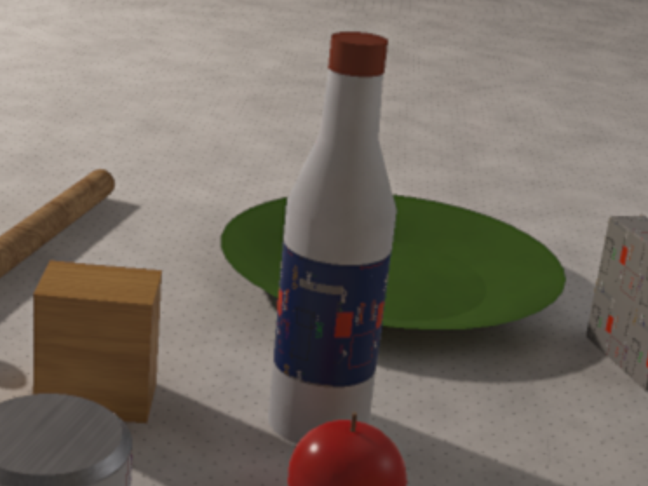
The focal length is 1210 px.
So how far away from us is the bottle located at <335, 253> in this picture? A rough figure will do. 65 cm
So how far away from us is pixel <544, 256> in this picture? A rough figure will do. 94 cm
So how far away from us is pixel <490, 180> in this picture? A rough figure will do. 116 cm
So how far away from us is pixel <161, 222> in this picture? A rough figure will do. 99 cm
So how far away from us is pixel <378, 310> in this picture? A rough figure will do. 68 cm
